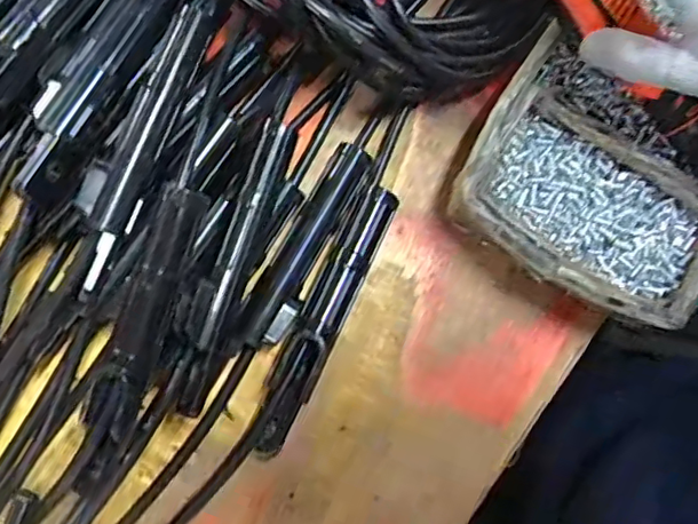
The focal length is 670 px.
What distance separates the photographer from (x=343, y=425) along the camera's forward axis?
455 millimetres

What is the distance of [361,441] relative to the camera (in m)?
0.453

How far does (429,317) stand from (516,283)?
7.2 centimetres

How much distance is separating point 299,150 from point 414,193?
0.298 ft

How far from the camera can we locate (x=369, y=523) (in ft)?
1.459

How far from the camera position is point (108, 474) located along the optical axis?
1.335 ft

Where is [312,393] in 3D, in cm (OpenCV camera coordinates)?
(-2.4, 8.7, 44.8)

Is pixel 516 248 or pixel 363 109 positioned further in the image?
pixel 363 109

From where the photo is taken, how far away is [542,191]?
0.463 m

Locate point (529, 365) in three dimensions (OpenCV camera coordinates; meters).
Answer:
(0.125, 0.072, 0.467)

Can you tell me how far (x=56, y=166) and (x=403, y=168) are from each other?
235 mm

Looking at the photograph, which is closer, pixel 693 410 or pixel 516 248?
pixel 516 248

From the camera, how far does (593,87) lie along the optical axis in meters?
0.482

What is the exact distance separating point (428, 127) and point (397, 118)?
2.5cm

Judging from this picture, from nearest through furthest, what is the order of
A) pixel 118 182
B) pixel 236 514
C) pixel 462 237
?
pixel 118 182
pixel 236 514
pixel 462 237

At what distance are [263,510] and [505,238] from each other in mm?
238

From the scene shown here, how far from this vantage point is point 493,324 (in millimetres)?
479

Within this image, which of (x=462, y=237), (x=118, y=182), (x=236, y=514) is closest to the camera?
(x=118, y=182)

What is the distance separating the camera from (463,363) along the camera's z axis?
0.468m

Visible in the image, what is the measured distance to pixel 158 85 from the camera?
41.1 cm

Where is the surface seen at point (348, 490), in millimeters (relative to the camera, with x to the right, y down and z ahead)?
(0, 152, 448)

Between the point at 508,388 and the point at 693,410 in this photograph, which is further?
the point at 693,410

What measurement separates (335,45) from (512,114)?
127 millimetres
